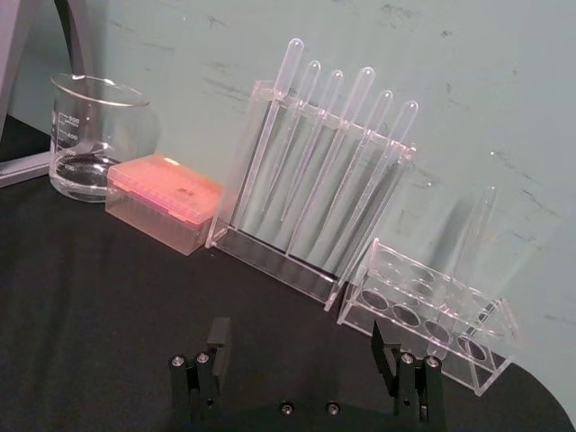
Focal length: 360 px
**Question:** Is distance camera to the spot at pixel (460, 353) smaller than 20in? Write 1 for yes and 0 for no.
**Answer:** 1

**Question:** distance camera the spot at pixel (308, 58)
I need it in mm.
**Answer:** About 363mm.

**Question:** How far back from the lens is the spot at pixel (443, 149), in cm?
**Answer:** It's about 35.7cm away.

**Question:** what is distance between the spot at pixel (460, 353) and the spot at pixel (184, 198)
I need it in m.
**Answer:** About 0.340m apart.

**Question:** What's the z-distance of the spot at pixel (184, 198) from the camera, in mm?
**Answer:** Maybe 374mm.

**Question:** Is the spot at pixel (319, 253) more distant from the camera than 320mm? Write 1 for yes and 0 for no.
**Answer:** 1

